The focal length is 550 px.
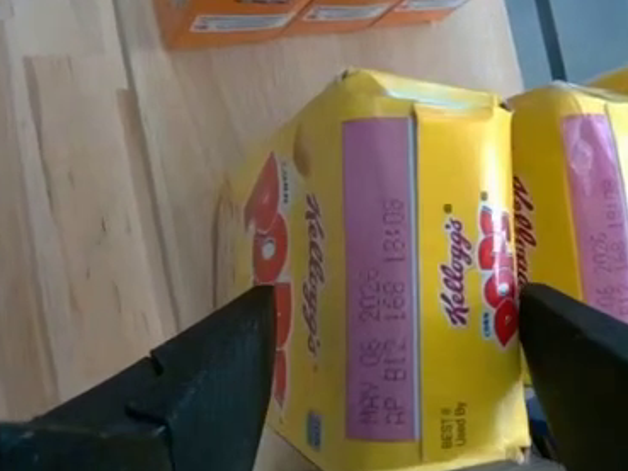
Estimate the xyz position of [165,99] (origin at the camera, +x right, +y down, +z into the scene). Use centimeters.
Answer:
(-5.4, -5.0, 20.5)

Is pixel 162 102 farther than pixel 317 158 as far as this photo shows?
Yes

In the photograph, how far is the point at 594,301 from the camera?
0.117m

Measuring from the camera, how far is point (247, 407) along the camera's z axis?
0.291 feet

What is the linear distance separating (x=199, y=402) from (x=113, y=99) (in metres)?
0.310

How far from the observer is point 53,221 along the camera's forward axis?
322mm

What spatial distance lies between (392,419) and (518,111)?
3.03 inches

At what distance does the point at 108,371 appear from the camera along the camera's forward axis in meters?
0.328

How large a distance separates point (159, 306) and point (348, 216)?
27.0 centimetres

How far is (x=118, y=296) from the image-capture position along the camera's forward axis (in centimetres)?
33.4

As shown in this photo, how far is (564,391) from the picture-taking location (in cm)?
8.5

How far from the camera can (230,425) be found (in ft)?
0.267

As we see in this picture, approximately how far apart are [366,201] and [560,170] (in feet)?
0.175

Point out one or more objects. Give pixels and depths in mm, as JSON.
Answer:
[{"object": "yellow boxes", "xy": [395, 288], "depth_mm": 94}]

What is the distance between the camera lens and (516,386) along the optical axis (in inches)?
3.92

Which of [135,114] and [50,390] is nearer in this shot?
[135,114]

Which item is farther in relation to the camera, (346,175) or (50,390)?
(50,390)

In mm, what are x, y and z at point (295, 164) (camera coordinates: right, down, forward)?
(-4, -15, 117)
